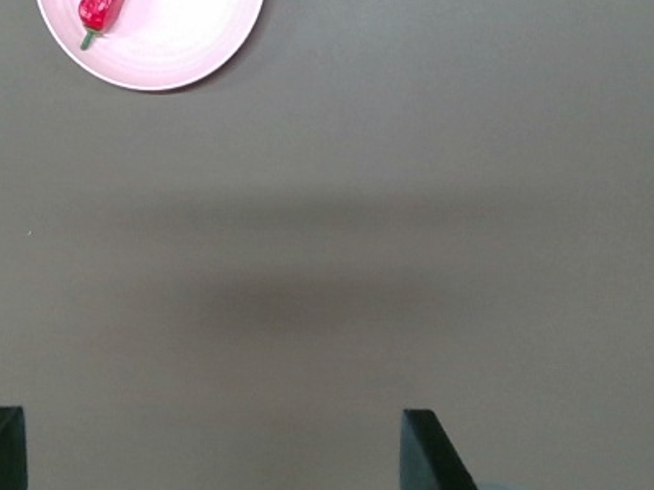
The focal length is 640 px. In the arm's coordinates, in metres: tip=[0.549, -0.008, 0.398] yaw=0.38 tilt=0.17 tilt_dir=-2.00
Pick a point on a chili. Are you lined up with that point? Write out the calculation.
Chili: pixel (99, 7)
Spot straight below the gripper: (299, 160)
Offset right in the picture: about -0.164 m
Offset up in the picture: about 0.133 m
Picture right, in the arm's axes = (cos(yaw), sin(yaw)) = (cos(0.38), sin(0.38)) = (0.929, 0.371)
Picture up, in the arm's axes = (-sin(yaw), cos(yaw)) = (-0.371, 0.929)
Move = offset right * picture right + offset up * picture up = -0.164 * (0.929, 0.371) + 0.133 * (-0.371, 0.929) = (-0.202, 0.063) m
Goal = tip + move = (0.549, -0.008) + (-0.202, 0.063) = (0.347, 0.055) m
Distance to move = sqrt((-0.202)^2 + 0.063^2) = 0.212 m
Lined up (within 0.02 m)? 0.212 >= 0.02, so no
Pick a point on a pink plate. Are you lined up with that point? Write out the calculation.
Pink plate: pixel (190, 10)
Spot straight below the gripper: (299, 160)
Offset right in the picture: about -0.091 m
Offset up in the picture: about 0.130 m
Picture right, in the arm's axes = (cos(yaw), sin(yaw)) = (cos(0.38), sin(0.38)) = (0.929, 0.371)
Picture up, in the arm's axes = (-sin(yaw), cos(yaw)) = (-0.371, 0.929)
Move = offset right * picture right + offset up * picture up = -0.091 * (0.929, 0.371) + 0.130 * (-0.371, 0.929) = (-0.133, 0.087) m
Goal = tip + move = (0.549, -0.008) + (-0.133, 0.087) = (0.416, 0.079) m
Distance to move = sqrt((-0.133)^2 + 0.087^2) = 0.159 m
Lined up (within 0.02 m)? 0.159 >= 0.02, so no
